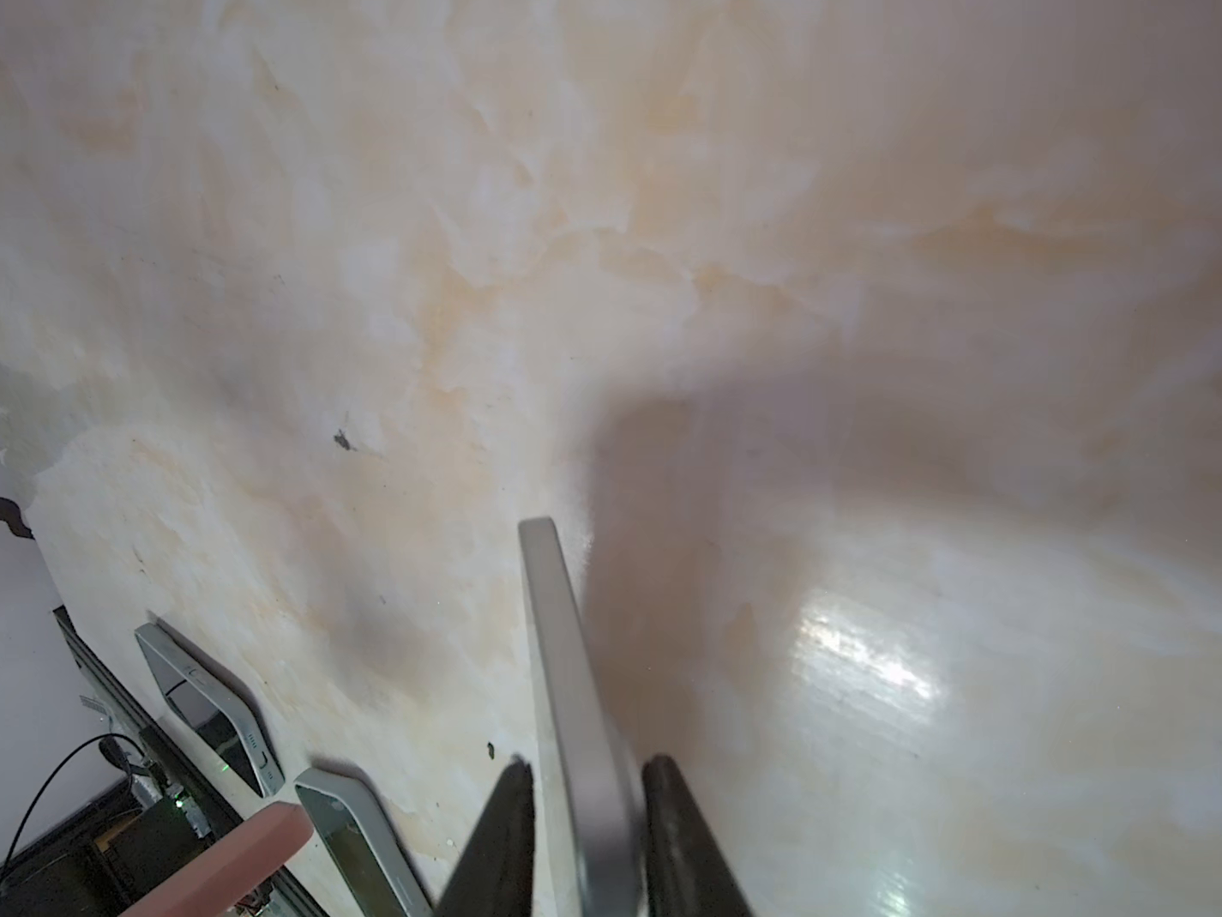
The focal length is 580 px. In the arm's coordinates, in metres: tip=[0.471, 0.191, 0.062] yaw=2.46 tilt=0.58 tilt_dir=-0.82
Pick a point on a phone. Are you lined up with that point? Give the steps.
Phone: pixel (205, 706)
Spot straight below the gripper: (708, 631)
Error right in the picture ≈ -0.338 m
Error up in the picture ≈ -0.199 m
Picture right, in the arm's axes = (cos(yaw), sin(yaw)) = (cos(2.46), sin(2.46)) = (-0.777, 0.630)
Picture up, in the arm's axes = (-sin(yaw), cos(yaw)) = (-0.630, -0.777)
Move = error right * picture right + error up * picture up = -0.338 * (-0.777, 0.630) + (-0.199) * (-0.630, -0.777) = (0.388, -0.058) m
New position = tip + move = (0.471, 0.191) + (0.388, -0.058) = (0.859, 0.133) m
Length of the move = sqrt(0.388^2 + (-0.058)^2) = 0.392 m
Lined up (within 0.02 m)? 0.392 >= 0.02, so no
